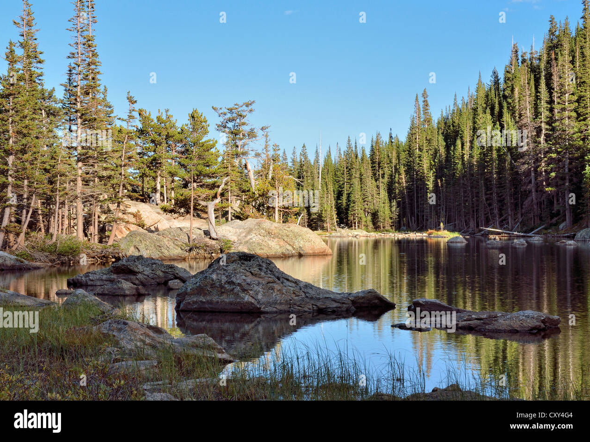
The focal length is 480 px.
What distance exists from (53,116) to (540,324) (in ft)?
173

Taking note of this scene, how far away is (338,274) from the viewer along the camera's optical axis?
101 ft

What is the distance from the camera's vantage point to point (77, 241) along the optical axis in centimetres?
4028

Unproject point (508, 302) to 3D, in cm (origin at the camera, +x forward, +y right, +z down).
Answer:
(1925, 850, 323)

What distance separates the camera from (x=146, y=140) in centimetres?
5825

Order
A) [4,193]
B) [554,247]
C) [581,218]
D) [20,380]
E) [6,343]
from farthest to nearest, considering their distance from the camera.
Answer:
[581,218]
[554,247]
[4,193]
[6,343]
[20,380]

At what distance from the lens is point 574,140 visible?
68.8 m

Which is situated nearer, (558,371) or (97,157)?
(558,371)

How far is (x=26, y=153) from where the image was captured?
39.6 meters

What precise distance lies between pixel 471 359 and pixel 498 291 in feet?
39.7

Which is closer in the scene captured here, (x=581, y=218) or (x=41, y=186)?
(x=41, y=186)

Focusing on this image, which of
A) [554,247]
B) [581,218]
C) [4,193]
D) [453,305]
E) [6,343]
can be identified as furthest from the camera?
[581,218]

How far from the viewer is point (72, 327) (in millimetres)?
11303

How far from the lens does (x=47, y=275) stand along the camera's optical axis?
31.2 meters

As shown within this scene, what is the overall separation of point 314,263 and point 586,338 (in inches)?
1078

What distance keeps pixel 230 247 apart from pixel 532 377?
37.5 metres

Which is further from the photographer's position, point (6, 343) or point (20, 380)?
point (6, 343)

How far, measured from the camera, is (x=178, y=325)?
16.5 metres

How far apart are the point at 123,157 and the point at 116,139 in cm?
371

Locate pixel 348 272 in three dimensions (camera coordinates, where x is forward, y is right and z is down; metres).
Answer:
(32.01, 3.51, 3.41)

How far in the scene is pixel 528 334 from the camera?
1423 cm

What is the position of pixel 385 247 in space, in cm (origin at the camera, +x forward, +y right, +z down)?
(6041, 1128, 335)

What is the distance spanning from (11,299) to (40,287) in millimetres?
8252
